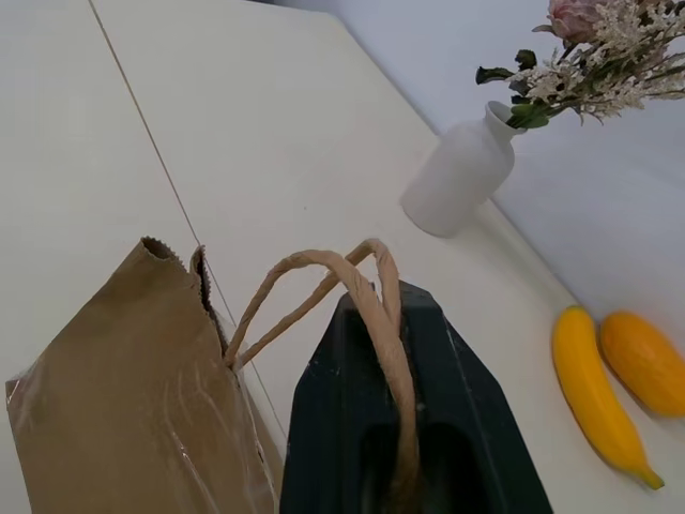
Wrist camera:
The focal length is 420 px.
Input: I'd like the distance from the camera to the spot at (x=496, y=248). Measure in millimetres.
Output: 543 millimetres.
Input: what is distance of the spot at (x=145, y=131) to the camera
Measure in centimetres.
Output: 40 centimetres.
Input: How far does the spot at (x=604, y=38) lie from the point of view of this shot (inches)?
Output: 12 inches.
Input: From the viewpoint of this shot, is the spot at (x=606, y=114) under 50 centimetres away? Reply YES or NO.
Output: YES.
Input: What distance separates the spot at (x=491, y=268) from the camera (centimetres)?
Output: 51 centimetres.
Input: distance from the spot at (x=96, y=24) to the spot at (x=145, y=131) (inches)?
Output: 7 inches.
